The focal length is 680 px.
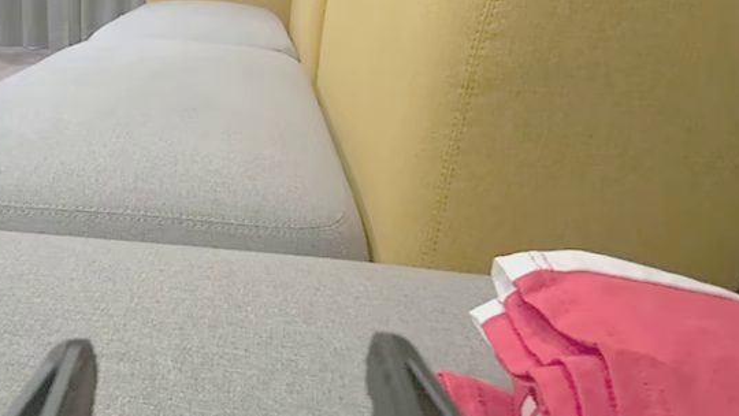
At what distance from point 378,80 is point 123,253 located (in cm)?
45.8

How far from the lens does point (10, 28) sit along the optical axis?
3488mm

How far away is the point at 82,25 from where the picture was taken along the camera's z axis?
3.558 metres

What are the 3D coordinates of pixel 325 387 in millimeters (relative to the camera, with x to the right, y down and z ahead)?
(-20, 83, 310)

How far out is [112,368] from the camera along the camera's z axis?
29.1cm

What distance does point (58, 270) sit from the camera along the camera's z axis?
0.384 m

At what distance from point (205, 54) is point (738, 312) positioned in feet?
3.937

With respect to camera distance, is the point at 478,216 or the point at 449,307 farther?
the point at 478,216

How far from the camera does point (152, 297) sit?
1.207 ft

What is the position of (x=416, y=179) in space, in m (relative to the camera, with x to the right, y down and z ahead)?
(0.040, -0.023, 0.638)

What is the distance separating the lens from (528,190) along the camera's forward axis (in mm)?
604

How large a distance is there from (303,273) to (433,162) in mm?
213

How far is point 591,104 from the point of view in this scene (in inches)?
22.89

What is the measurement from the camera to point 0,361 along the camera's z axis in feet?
0.917

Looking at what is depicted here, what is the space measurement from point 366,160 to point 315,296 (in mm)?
420

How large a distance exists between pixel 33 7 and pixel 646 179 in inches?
144.07

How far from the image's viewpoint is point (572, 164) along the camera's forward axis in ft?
1.959

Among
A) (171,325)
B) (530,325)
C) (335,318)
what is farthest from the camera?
(335,318)

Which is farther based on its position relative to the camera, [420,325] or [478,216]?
[478,216]

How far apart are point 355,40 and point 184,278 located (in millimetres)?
723

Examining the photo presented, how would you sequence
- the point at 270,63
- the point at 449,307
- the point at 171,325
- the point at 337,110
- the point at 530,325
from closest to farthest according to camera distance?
the point at 530,325 → the point at 171,325 → the point at 449,307 → the point at 337,110 → the point at 270,63

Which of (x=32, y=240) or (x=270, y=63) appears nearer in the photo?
(x=32, y=240)

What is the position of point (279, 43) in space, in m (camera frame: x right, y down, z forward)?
(-0.240, -0.430, 1.842)
